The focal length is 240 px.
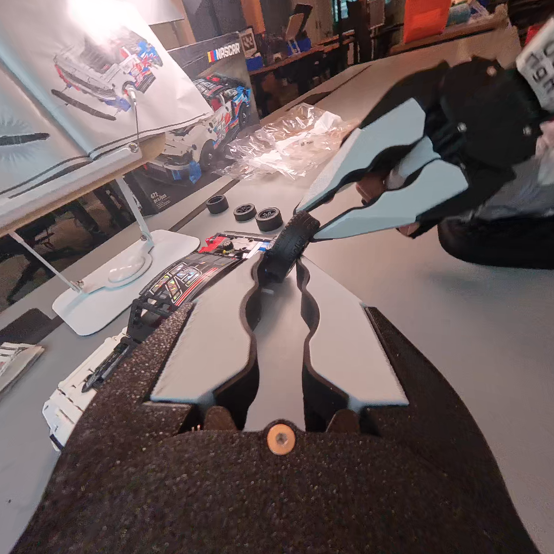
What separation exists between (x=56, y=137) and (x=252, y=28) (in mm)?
4285

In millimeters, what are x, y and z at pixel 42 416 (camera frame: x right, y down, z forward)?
(-247, 148, 261)

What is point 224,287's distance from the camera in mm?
105

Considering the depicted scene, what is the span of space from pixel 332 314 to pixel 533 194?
27.7 cm

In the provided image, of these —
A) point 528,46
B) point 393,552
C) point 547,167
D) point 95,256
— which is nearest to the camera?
point 393,552

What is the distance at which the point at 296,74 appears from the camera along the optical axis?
3.19 metres

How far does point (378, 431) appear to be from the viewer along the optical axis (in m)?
0.06

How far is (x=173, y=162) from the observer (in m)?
0.58

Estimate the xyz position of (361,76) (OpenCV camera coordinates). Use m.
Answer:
(0.388, -0.914, 1.130)

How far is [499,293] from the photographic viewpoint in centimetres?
22.5

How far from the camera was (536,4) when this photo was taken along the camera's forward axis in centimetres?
246.3

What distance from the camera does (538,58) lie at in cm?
13.6

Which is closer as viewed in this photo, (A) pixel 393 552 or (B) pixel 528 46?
(A) pixel 393 552

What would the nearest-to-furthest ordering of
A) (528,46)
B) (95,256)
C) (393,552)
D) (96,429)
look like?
1. (393,552)
2. (96,429)
3. (528,46)
4. (95,256)

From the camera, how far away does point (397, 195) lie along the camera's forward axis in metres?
0.15

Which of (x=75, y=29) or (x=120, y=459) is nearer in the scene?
(x=120, y=459)

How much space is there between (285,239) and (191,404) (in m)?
0.10

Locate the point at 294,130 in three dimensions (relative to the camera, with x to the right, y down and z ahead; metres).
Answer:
(0.044, -0.362, 0.614)

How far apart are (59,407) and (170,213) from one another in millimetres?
461

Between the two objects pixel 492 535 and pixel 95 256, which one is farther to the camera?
pixel 95 256

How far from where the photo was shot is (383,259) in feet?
0.98

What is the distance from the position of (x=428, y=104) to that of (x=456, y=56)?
3.937 ft

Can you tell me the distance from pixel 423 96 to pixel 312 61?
4211 millimetres
